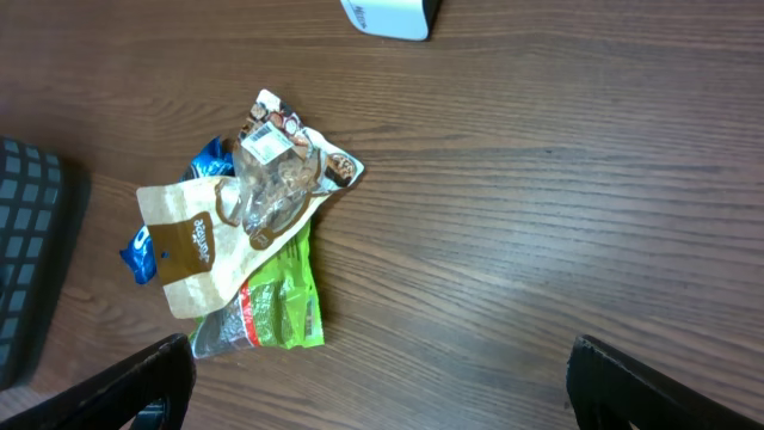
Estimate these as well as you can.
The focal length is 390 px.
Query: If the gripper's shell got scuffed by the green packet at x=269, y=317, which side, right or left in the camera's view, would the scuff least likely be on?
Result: right
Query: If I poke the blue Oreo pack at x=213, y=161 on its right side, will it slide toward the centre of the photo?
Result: no
